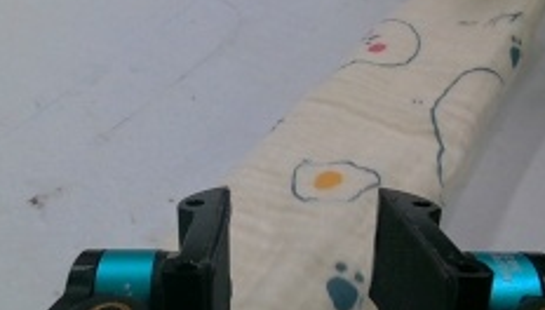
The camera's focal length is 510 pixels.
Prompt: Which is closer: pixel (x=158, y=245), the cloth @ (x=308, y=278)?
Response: The cloth @ (x=308, y=278) is closer to the camera.

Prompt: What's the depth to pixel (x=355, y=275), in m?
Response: 0.146 m or so.

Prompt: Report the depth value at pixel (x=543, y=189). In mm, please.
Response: I'd say 223 mm.

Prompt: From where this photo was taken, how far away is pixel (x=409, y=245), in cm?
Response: That's 8.7 cm.

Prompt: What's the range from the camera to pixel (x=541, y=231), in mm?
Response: I'd say 206 mm.

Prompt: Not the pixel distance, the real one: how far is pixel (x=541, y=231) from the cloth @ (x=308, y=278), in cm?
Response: About 11.9 cm, straight-line.

